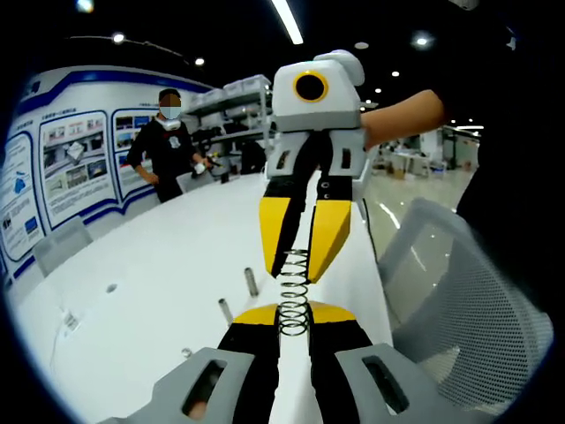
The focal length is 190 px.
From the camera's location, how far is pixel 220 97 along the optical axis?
2.139m

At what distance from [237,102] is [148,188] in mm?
1727

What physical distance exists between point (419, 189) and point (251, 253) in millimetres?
4201

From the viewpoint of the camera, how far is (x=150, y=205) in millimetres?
1967

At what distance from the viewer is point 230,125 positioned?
7.341 ft

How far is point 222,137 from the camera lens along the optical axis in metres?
2.183

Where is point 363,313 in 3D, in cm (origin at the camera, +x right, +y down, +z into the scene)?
(11.8, 15.0, 24.6)

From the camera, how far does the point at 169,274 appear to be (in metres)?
0.367

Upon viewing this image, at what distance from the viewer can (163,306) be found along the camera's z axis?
0.268m

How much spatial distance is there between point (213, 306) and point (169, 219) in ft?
2.060

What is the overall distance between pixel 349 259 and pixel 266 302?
0.202m

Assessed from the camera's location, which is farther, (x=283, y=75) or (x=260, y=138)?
(x=260, y=138)

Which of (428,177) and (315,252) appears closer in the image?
(315,252)

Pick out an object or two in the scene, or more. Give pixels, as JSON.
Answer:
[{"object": "spring", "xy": [296, 292]}, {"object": "mesh chair", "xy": [459, 292]}]

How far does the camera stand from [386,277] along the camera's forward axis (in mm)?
322

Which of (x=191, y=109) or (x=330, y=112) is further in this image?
(x=191, y=109)

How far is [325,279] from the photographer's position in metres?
0.334

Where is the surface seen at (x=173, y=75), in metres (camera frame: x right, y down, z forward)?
(-1.776, -2.196, 1.868)
